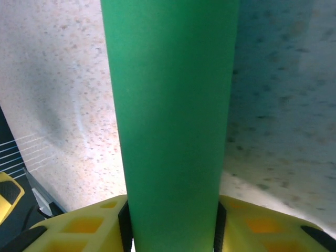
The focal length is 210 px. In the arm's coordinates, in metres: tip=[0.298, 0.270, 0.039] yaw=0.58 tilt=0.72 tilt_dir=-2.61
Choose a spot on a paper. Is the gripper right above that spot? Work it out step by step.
Paper: at (173, 105)
Where the gripper would land: (171, 204)
Gap right in the image ≈ 0.012 m
Gap up in the image ≈ 0.052 m
Image right, in the arm's axes = (cos(yaw), sin(yaw)) = (cos(0.58), sin(0.58)) = (0.836, 0.548)
Image up, in the arm's axes = (-sin(yaw), cos(yaw)) = (-0.548, 0.836)
Move = gap right × image right + gap up × image up = 0.012 × (0.836, 0.548) + 0.052 × (-0.548, 0.836) = (-0.018, 0.050) m
Target = tip + move = (0.298, 0.270) + (-0.018, 0.050) = (0.280, 0.320) m
Distance to move = √((-0.018)² + 0.050²) = 0.053 m
Lined up (within 0.02 m)? 0.053 ≥ 0.02, so no
